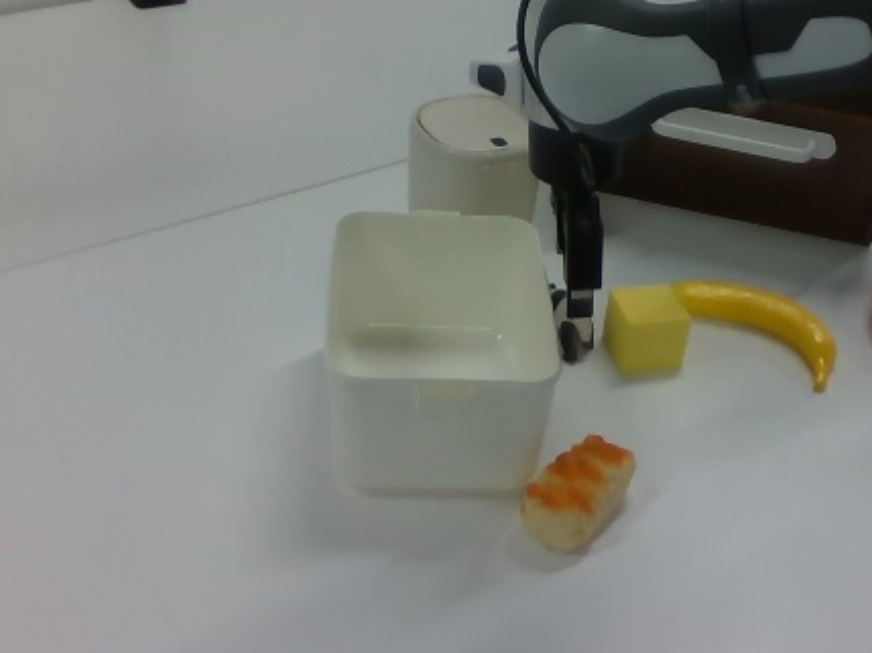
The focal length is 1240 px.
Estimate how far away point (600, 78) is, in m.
0.743
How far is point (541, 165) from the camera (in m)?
0.944
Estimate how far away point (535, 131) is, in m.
0.934
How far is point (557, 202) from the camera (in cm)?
97.1
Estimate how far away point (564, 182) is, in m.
0.939
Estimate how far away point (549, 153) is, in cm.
93.2
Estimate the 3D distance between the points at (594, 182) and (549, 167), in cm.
3.6
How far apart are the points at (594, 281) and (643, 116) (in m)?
0.223
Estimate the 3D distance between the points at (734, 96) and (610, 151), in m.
0.224
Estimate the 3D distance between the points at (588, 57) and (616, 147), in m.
0.202
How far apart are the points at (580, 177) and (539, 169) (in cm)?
3.4
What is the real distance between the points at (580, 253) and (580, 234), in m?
0.015
